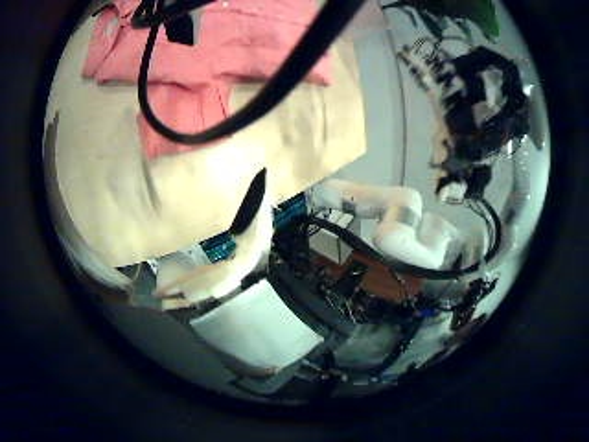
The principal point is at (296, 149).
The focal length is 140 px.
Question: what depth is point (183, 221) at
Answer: 17.4 centimeters

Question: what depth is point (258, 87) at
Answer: 26.2 centimeters

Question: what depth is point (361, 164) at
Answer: 115.5 centimeters

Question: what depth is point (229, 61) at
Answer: 18.6 centimeters

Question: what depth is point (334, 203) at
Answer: 37.9 centimeters

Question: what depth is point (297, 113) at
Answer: 33.8 centimeters

